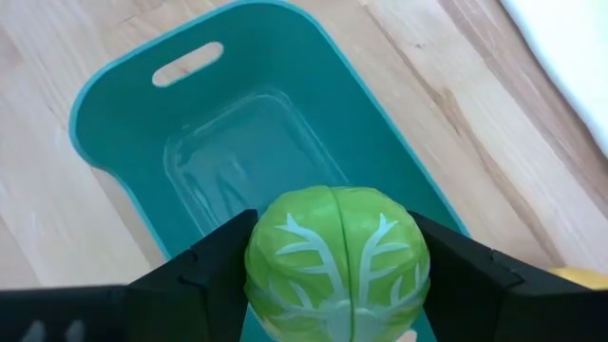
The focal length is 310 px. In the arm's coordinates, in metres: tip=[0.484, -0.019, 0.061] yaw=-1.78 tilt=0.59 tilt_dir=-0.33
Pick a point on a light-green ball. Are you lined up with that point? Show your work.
Light-green ball: at (338, 261)
Spot straight below the gripper: (334, 227)
Gap right in the picture ≈ -0.005 m
Gap up in the picture ≈ -0.010 m
Picture right, in the arm's axes = (cos(yaw), sin(yaw)) = (cos(-1.78), sin(-1.78)) = (-0.208, -0.978)
Picture up, in the arm's axes = (-sin(yaw), cos(yaw)) = (0.978, -0.208)
Move = gap right * picture right + gap up * picture up = -0.005 * (-0.208, -0.978) + (-0.010) * (0.978, -0.208) = (-0.009, 0.007) m
New position = tip + move = (0.484, -0.019) + (-0.009, 0.007) = (0.475, -0.012) m
Length of the move = sqrt((-0.009)^2 + 0.007^2) = 0.011 m
Lined up (within 0.02 m)? 0.011 < 0.02, so yes
